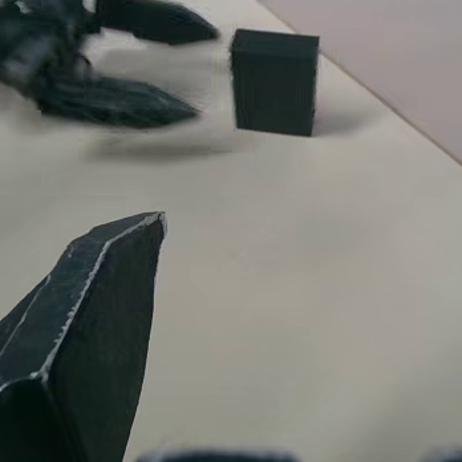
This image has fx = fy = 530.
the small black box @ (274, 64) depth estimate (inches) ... 10.1
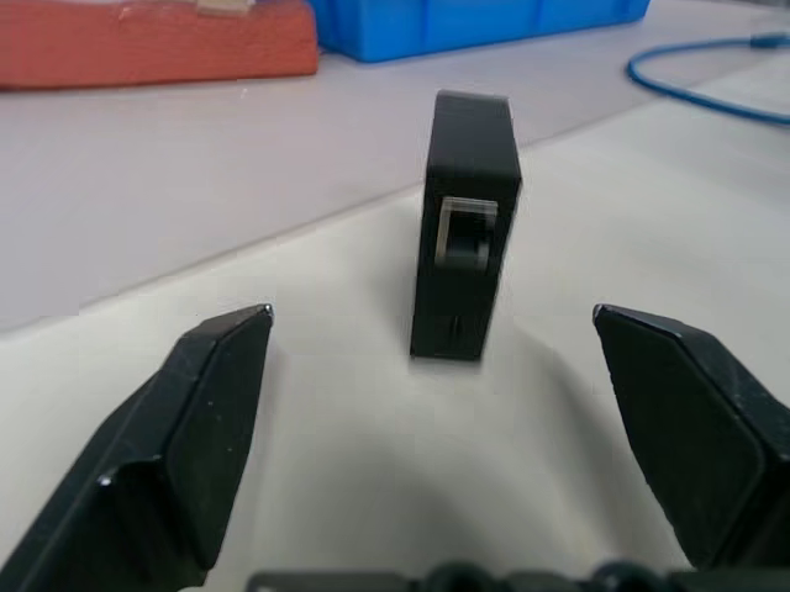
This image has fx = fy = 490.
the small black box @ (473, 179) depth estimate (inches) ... 3.8
